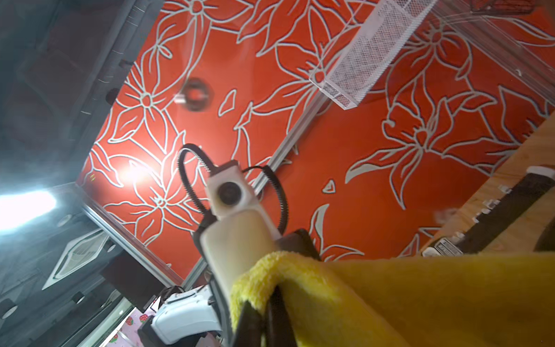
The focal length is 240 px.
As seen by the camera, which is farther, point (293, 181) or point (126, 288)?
point (126, 288)

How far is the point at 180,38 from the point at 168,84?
0.129 meters

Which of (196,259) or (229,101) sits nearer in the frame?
(229,101)

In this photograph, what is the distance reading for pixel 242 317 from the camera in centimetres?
7.8

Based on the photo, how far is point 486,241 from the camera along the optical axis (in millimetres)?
483

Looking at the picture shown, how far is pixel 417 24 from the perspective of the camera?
455 mm

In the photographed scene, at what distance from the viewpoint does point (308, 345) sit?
0.085 metres

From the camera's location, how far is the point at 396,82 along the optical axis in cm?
61.8

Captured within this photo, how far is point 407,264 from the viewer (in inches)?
4.43

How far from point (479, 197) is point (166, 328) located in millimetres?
705

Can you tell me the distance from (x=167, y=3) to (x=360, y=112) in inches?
24.29

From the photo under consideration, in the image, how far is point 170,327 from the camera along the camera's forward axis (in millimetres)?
413

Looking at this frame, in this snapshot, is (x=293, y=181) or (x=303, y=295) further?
(x=293, y=181)

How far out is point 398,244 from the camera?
0.682 metres

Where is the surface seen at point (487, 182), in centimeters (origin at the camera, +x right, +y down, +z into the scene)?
(48.6, 1.9, 57.6)

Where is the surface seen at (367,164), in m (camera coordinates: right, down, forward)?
(0.243, -0.025, 0.659)

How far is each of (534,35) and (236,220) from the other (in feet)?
2.388
